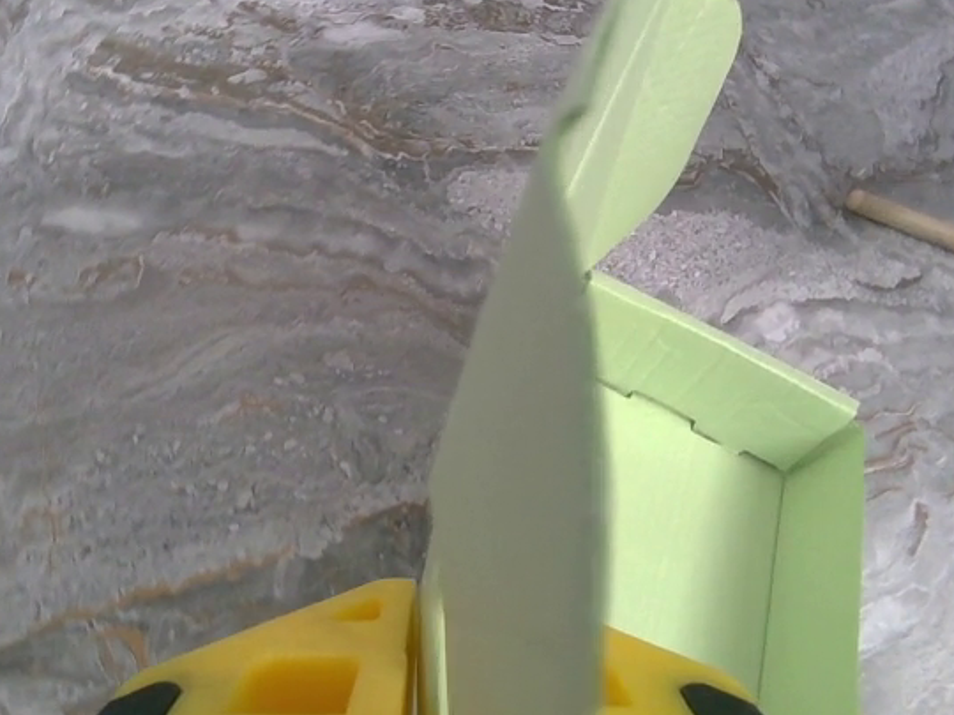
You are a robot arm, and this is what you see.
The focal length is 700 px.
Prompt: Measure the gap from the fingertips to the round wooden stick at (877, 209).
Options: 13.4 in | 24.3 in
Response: 13.4 in

